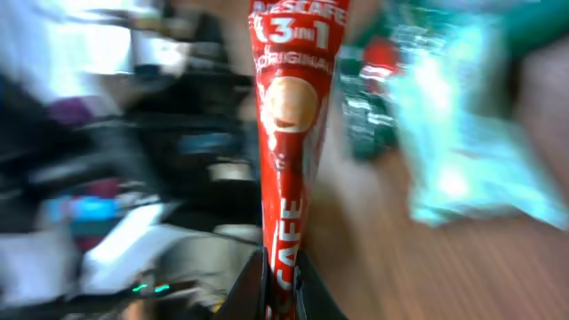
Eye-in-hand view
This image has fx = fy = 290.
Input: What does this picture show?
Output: A narrow red coffee packet is held up close by dark gripper tips, with a blurry clutter of dark, green, white and pale blue things on a brownish surface behind it.
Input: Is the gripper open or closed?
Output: Closed on a packet
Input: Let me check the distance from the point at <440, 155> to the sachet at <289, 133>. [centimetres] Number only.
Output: 14.5
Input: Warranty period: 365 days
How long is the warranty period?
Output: The warranty period is 365 days.
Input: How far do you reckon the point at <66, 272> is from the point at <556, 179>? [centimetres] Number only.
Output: 50.0
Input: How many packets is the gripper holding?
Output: The gripper is holding one packet.
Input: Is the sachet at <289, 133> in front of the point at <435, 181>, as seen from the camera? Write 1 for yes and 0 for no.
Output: 1
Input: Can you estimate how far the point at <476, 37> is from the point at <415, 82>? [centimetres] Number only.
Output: 4.2
